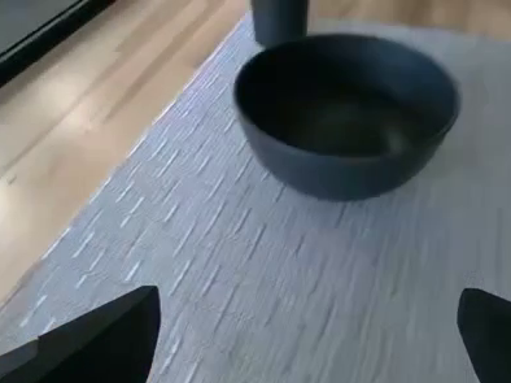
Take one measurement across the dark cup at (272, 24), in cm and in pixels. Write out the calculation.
Actual size ≈ 5.6 cm
Endpoints: (254, 24), (306, 24)
Size in the image = 306 - 254 = 52 px
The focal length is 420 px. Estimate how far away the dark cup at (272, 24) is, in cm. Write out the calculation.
Depth = focal length × actual size / size in the image = 420 × 5.6 / 52 = 45.2 cm
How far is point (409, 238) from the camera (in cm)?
29.8
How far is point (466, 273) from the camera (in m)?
0.279
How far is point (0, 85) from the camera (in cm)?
43.6
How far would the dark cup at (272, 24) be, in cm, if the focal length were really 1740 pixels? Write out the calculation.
Depth = focal length × actual size / size in the image = 1740 × 5.6 / 52 = 187.4 cm
